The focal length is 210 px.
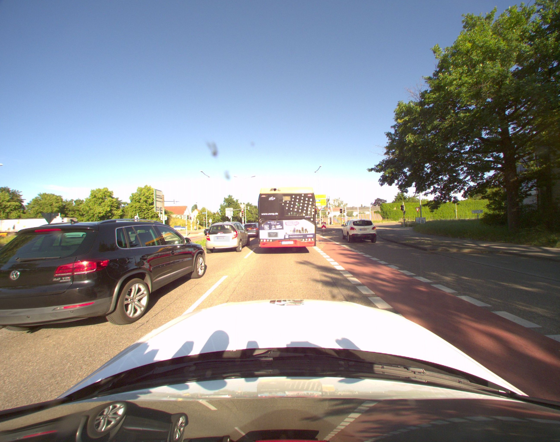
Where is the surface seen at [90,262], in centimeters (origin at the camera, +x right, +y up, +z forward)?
(-257, -56, 279)

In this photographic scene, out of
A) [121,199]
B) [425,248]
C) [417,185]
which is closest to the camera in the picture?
[425,248]

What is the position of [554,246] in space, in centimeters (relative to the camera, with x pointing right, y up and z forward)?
(1085, -104, 841)

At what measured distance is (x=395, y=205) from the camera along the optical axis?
2567 inches

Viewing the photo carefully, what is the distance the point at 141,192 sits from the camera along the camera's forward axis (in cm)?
5548

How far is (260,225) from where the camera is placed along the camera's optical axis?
9.22 m

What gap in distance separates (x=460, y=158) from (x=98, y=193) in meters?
72.4

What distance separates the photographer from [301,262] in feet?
25.1

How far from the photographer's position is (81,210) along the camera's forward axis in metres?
53.3

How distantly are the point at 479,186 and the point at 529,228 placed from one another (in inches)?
198

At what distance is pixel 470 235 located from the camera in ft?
41.2

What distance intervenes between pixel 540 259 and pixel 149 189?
226ft

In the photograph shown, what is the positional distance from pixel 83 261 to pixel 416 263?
8.37 meters

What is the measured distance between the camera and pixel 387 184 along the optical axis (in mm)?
14969

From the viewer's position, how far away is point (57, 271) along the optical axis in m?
2.65

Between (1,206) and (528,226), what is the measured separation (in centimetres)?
9451

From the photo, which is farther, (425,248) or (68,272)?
(425,248)

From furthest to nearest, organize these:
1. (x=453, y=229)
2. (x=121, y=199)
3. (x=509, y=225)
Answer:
(x=121, y=199) > (x=453, y=229) > (x=509, y=225)

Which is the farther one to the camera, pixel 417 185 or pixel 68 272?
pixel 417 185

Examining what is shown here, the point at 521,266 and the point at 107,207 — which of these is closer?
the point at 521,266

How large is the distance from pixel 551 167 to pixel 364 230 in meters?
12.8

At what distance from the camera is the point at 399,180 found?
14456 mm

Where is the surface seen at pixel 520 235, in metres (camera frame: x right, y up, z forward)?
(11.98, -0.82, 10.63)
